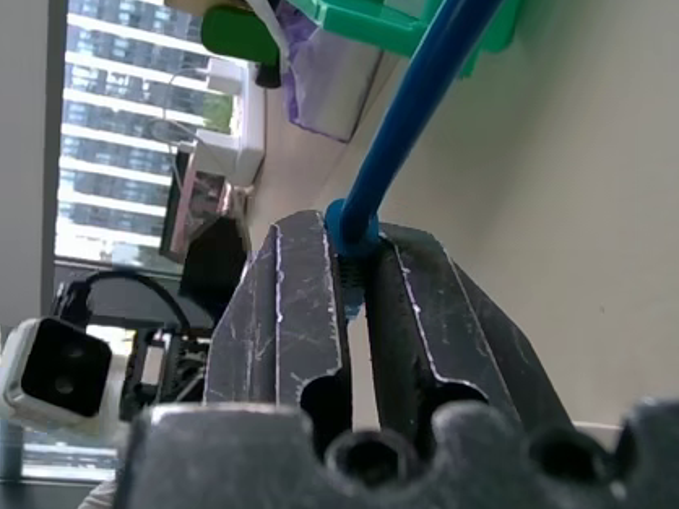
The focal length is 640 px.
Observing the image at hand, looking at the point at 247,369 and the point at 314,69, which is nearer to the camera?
the point at 247,369

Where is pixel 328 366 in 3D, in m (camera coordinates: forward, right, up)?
(0.066, -0.001, -0.012)

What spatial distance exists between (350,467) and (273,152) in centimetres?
59.7

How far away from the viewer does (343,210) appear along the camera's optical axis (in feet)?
0.30

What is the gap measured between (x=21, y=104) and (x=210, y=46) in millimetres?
526

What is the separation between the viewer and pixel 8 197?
3.333 feet

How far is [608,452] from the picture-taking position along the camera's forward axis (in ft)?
0.20

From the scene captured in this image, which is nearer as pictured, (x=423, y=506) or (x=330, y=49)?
(x=423, y=506)

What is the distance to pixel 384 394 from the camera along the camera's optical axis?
8.0cm

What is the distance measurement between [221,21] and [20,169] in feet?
2.10

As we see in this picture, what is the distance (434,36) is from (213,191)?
803mm

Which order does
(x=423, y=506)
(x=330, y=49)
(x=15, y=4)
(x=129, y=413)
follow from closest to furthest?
(x=423, y=506)
(x=129, y=413)
(x=330, y=49)
(x=15, y=4)

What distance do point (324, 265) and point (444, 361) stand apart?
0.069 ft

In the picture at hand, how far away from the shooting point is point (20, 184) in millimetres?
1000

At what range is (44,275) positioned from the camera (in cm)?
116.6

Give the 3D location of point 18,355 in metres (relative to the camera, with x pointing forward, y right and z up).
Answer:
(0.300, -0.155, -0.049)

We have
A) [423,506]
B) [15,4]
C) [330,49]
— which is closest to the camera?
[423,506]

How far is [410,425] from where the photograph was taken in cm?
7.0

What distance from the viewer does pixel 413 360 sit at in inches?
2.77

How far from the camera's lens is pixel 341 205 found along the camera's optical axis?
95mm

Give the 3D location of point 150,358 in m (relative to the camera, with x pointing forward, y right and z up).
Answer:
(0.311, -0.093, -0.051)

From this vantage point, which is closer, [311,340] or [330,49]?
[311,340]

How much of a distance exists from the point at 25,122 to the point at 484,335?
3.257 feet
